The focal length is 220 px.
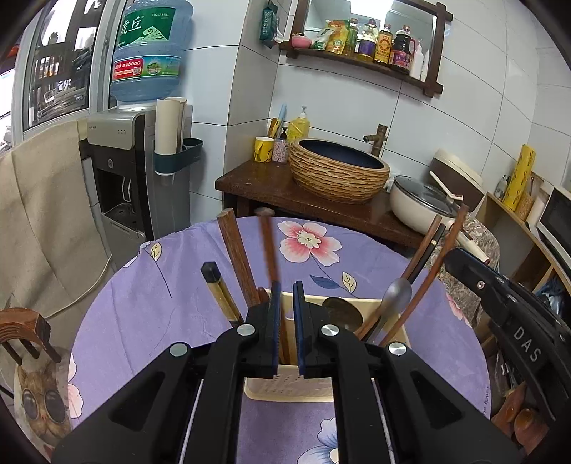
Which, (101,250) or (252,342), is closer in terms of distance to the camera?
(252,342)

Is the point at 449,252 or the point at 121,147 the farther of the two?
the point at 121,147

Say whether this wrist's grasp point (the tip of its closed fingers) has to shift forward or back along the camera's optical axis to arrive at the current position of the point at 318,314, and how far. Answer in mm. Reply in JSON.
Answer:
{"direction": "back", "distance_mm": 38}

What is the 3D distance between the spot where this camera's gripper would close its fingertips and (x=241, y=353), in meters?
0.063

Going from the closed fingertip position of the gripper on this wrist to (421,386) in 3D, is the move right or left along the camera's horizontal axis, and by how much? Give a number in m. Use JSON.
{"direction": "right", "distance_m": 0.045}

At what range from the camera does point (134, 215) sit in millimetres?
714

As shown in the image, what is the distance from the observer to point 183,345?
0.218ft

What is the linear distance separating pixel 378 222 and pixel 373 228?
0.114 ft

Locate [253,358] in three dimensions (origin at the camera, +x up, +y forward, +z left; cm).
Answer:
(-4.5, 6.8, 1.1)

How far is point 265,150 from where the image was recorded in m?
0.927

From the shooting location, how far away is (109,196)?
668mm

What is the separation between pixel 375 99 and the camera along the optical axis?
2.708 ft

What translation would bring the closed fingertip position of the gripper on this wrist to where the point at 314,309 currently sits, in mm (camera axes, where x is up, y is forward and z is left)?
(-1, -34, -14)

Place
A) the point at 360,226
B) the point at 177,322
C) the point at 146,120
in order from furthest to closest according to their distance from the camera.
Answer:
the point at 360,226, the point at 146,120, the point at 177,322

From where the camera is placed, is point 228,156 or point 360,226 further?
point 228,156

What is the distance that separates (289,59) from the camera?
821mm

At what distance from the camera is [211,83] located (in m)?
0.607

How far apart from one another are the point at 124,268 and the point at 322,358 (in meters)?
0.413

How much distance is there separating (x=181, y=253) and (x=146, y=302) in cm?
12.8

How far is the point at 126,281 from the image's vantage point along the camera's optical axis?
0.310m

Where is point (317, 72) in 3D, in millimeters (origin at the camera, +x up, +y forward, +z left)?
(744, 828, -152)

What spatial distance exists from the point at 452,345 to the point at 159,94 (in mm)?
1033

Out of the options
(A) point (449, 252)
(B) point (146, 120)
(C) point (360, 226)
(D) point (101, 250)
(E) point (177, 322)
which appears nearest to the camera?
(A) point (449, 252)

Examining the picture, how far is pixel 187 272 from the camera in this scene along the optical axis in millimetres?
366

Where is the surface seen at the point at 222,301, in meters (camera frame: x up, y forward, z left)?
(-0.037, 0.107, 0.033)

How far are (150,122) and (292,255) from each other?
55.1 centimetres

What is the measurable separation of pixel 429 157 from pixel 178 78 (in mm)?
1149
